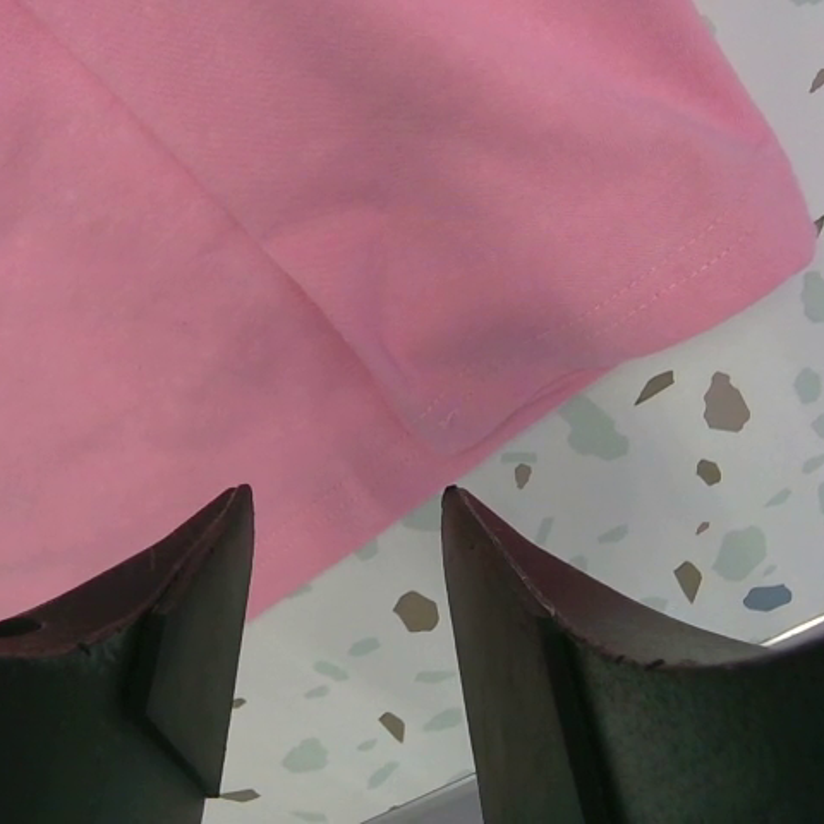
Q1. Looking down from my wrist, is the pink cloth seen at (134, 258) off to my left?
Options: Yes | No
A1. Yes

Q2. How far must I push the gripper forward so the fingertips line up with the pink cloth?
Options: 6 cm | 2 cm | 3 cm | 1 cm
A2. 6 cm

